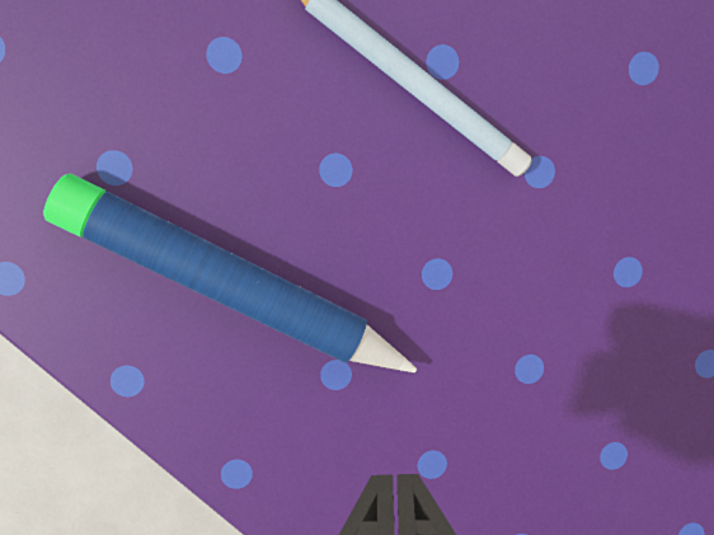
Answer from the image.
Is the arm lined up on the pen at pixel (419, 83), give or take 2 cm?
no
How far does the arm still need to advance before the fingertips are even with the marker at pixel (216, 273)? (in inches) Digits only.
4.0
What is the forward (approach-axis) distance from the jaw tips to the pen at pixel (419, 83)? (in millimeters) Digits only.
143
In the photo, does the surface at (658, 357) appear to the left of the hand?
no
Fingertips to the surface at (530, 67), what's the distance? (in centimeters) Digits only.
17.1
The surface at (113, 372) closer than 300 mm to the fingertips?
yes
